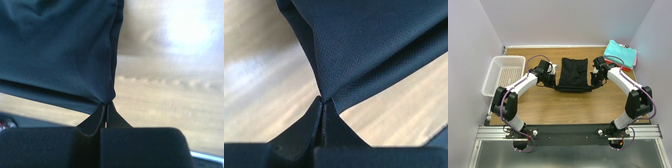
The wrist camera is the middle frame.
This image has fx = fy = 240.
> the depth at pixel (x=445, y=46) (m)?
0.184 m
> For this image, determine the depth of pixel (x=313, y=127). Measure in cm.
9.6 cm
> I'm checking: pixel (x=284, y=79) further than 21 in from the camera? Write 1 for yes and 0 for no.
0
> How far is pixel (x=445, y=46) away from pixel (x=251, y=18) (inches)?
6.0 in
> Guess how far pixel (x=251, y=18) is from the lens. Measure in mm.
187 mm
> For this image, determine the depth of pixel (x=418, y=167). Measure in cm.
3.2 cm
